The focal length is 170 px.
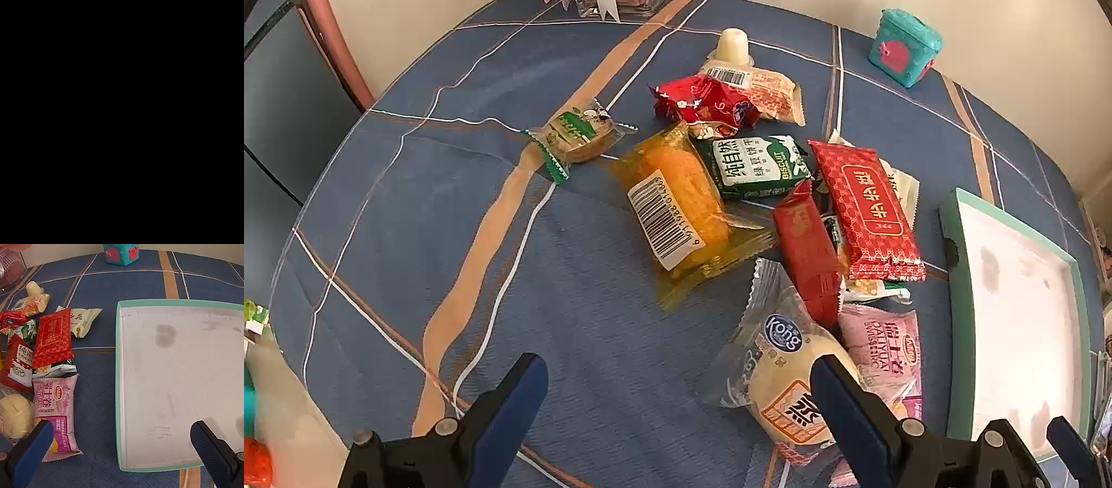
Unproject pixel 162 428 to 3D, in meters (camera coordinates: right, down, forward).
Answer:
(0.046, 0.071, 0.175)

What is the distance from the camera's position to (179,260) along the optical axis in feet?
1.240

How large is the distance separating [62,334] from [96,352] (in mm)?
56

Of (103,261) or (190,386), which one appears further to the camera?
(103,261)

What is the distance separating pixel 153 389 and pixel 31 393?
172mm

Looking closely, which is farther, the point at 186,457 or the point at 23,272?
the point at 23,272

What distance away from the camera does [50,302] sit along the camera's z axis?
1.037 ft

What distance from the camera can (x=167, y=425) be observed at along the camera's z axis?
0.176 meters

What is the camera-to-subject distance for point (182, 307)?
0.252 meters

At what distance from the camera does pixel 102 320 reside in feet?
0.884

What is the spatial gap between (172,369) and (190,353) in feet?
0.132

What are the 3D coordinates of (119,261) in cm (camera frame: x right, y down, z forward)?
(-0.6, -27.0, 36.6)

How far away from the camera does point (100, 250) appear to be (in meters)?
0.436

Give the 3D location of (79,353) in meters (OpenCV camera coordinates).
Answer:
(-0.062, -0.019, 0.240)

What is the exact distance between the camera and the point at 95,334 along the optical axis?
255mm

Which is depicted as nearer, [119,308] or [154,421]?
[154,421]

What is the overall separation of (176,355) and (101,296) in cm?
18.8

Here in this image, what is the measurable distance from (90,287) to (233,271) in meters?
0.423

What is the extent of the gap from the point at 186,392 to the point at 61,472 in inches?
7.14

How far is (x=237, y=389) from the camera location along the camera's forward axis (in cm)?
18.7

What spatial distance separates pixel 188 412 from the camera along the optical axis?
7.11 inches

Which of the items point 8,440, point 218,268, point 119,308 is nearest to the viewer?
point 8,440

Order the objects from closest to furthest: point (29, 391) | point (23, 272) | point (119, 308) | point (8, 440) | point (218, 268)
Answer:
point (8, 440) → point (29, 391) → point (119, 308) → point (218, 268) → point (23, 272)
